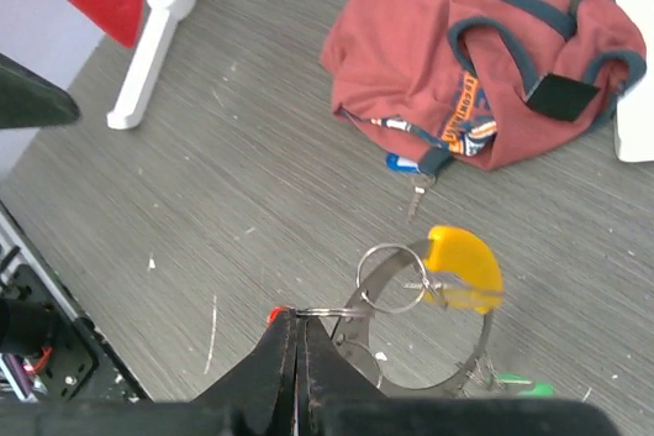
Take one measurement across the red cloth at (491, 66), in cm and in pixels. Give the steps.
Actual size ≈ 27.3 cm
Edge pixels: (325, 66), (644, 66)
Size in pixels = 644 − 325 = 319 px
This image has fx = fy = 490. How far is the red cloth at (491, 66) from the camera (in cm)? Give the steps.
Distance from the camera = focal length × actual size ÷ size in pixels = 490 × 27.3 ÷ 319 = 41.9 cm
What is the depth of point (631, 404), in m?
0.33
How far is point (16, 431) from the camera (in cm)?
3.3
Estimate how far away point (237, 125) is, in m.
0.54
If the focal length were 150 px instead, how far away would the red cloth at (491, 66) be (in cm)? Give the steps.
Distance from the camera = focal length × actual size ÷ size in pixels = 150 × 27.3 ÷ 319 = 12.8 cm
